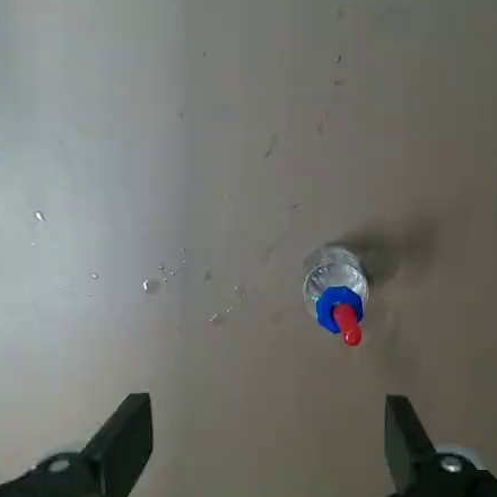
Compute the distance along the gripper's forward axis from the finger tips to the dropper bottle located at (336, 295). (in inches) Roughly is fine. 7 in
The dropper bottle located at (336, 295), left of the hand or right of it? Right
